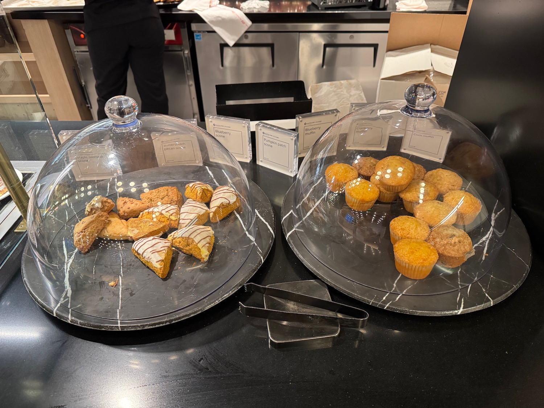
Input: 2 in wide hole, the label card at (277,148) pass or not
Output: No.
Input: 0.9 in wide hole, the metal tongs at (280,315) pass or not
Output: No.
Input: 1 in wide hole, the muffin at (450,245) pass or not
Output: No.
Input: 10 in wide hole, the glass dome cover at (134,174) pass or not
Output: No.
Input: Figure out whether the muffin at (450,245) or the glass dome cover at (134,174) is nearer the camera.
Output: The muffin.
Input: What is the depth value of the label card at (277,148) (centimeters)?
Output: 101.8 cm.
